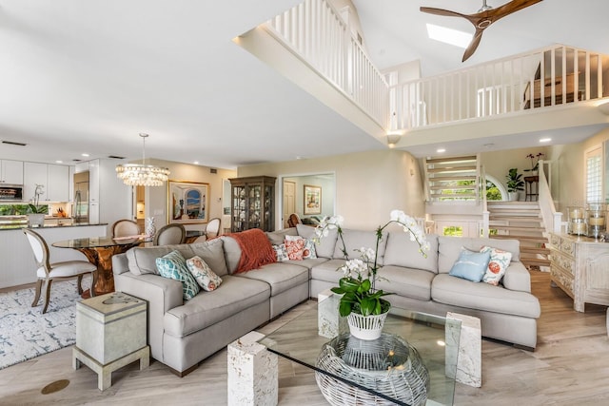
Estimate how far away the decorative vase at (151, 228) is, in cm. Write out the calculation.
Edge pixels: (151, 216), (150, 237)
Actual size ≈ 32.6 cm
Size in the image = √((151 − 150)² + (237 − 216)²) = 21 px
Focal length ≈ 270 px
Distance from the camera = focal length × actual size / size in the image = 270 × 32.6 / 21 = 419.1 cm
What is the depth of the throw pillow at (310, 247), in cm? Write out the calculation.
Edge pixels: (310, 239), (310, 259)
Actual size ≈ 28.9 cm
Size in the image = 259 − 239 = 20 px
Distance from the camera = focal length × actual size / size in the image = 270 × 28.9 / 20 = 390.1 cm
